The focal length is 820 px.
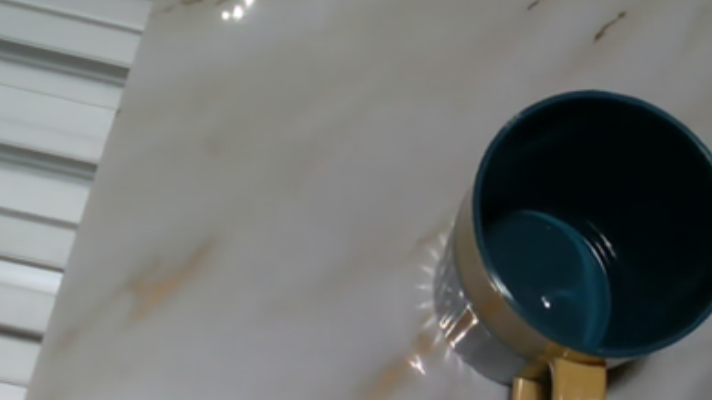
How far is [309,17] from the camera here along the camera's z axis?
37.5 cm

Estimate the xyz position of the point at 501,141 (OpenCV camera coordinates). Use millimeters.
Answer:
(44, -18, 249)

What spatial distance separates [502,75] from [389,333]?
0.421 ft

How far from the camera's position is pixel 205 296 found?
0.33 m

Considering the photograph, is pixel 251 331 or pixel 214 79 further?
pixel 214 79

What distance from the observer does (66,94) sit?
14.12 inches

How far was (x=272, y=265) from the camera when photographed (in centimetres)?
33.6

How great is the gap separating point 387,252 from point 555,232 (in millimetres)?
72

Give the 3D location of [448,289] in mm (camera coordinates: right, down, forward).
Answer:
(35, 34, 313)

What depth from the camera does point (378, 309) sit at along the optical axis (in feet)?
1.09

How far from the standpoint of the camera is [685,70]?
0.38 metres

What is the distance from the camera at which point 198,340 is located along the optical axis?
0.33 meters

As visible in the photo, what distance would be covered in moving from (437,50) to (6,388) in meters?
0.22

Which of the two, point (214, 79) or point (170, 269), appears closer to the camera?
point (170, 269)

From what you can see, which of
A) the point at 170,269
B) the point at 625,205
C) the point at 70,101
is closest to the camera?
the point at 625,205

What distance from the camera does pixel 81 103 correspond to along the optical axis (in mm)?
357

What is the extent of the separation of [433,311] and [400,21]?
134mm

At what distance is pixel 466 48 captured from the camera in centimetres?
37.4

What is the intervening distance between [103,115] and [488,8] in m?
0.17

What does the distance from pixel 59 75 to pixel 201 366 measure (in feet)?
0.45

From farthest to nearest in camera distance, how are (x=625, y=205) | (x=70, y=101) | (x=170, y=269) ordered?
1. (x=70, y=101)
2. (x=170, y=269)
3. (x=625, y=205)

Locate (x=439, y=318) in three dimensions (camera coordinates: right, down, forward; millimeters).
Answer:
(34, 48, 331)

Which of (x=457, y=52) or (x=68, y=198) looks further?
(x=457, y=52)
